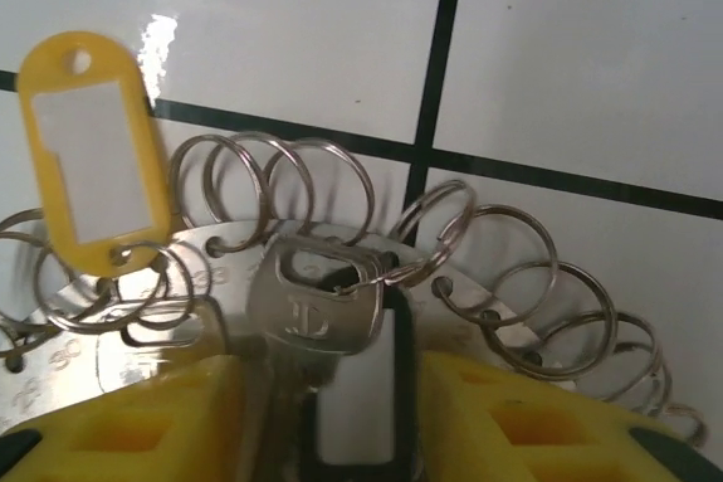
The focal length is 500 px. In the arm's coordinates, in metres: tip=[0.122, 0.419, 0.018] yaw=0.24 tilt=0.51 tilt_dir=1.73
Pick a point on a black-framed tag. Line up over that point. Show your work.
Black-framed tag: at (360, 413)
Where the gripper would land: (331, 380)
Gap right in the picture ≈ 0.005 m
Gap up in the picture ≈ -0.005 m
Picture right, in the arm's axes = (cos(yaw), sin(yaw)) = (cos(0.24), sin(0.24)) = (0.971, 0.238)
Picture up, in the arm's axes = (-sin(yaw), cos(yaw)) = (-0.238, 0.971)
Move = gap right × picture right + gap up × picture up = 0.005 × (0.971, 0.238) + (-0.005) × (-0.238, 0.971) = (0.006, -0.004) m
Goal = tip + move = (0.122, 0.419) + (0.006, -0.004) = (0.128, 0.415) m
Distance to move = √(0.006² + (-0.004)²) = 0.007 m
Already lined up (within 0.02 m)? 0.007 < 0.02, so yes
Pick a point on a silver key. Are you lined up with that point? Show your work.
Silver key: at (314, 297)
Where the gripper would land: (331, 380)
Gap right in the picture ≈ -0.003 m
Gap up in the picture ≈ 0.015 m
Picture right, in the arm's axes = (cos(yaw), sin(yaw)) = (cos(0.24), sin(0.24)) = (0.971, 0.238)
Picture up, in the arm's axes = (-sin(yaw), cos(yaw)) = (-0.238, 0.971)
Move = gap right × picture right + gap up × picture up = -0.003 × (0.971, 0.238) + 0.015 × (-0.238, 0.971) = (-0.006, 0.014) m
Goal = tip + move = (0.122, 0.419) + (-0.006, 0.014) = (0.116, 0.433) m
Distance to move = √((-0.006)² + 0.014²) = 0.015 m
Lined up (within 0.02 m)? 0.015 < 0.02, so yes
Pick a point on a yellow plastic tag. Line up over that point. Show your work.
Yellow plastic tag: at (89, 146)
Where the gripper would land: (331, 380)
Gap right in the picture ≈ -0.047 m
Gap up in the picture ≈ 0.045 m
Picture right, in the arm's axes = (cos(yaw), sin(yaw)) = (cos(0.24), sin(0.24)) = (0.971, 0.238)
Picture up, in the arm's axes = (-sin(yaw), cos(yaw)) = (-0.238, 0.971)
Move = gap right × picture right + gap up × picture up = -0.047 × (0.971, 0.238) + 0.045 × (-0.238, 0.971) = (-0.056, 0.033) m
Goal = tip + move = (0.122, 0.419) + (-0.056, 0.033) = (0.066, 0.452) m
Distance to move = √((-0.056)² + 0.033²) = 0.065 m
Already lined up (within 0.02 m)? 0.065 ≥ 0.02, so no
